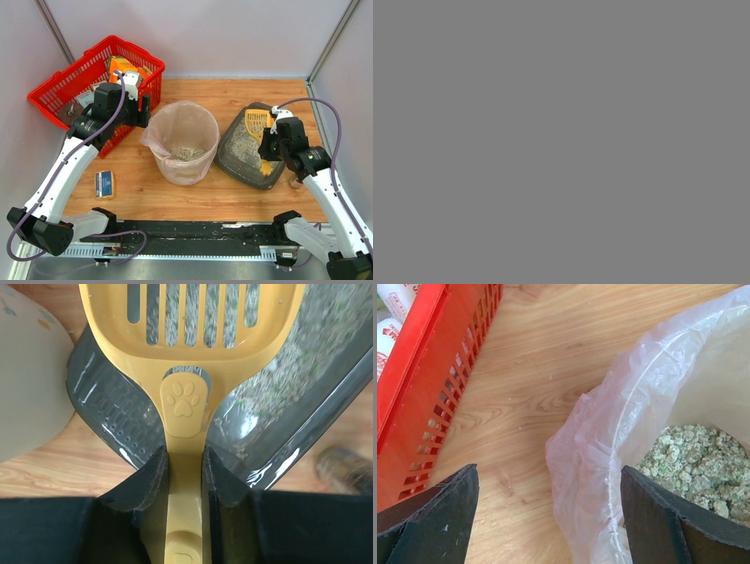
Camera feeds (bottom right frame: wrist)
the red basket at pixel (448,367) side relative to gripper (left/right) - Left
